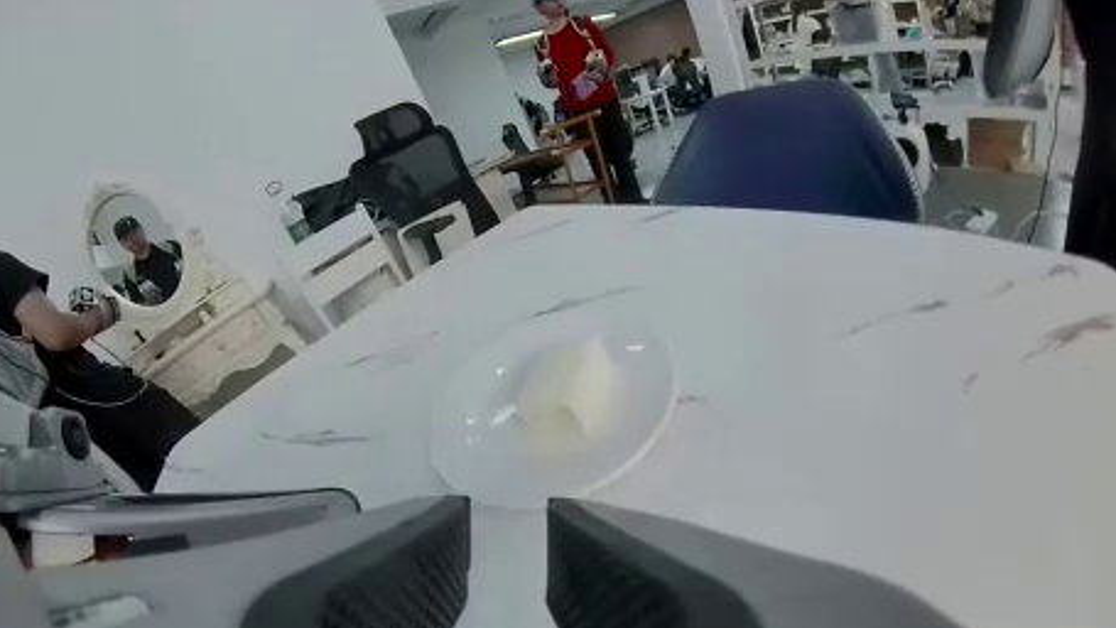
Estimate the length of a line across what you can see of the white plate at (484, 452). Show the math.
Actual span ≈ 15.3 cm
Opposite edges: (436, 467), (669, 351)
Span in the image = sqrt((669 - 436)^2 + (467 - 351)^2) = 260 px
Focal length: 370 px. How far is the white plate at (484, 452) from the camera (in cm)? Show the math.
Distance from the camera = focal length * actual span / span in the image = 370 * 15.3 / 260 = 21.8 cm
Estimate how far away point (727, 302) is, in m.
0.221
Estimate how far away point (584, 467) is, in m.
0.168
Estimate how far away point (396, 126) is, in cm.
135.8
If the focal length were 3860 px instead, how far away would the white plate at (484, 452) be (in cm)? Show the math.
Distance from the camera = focal length * actual span / span in the image = 3860 * 15.3 / 260 = 227.1 cm
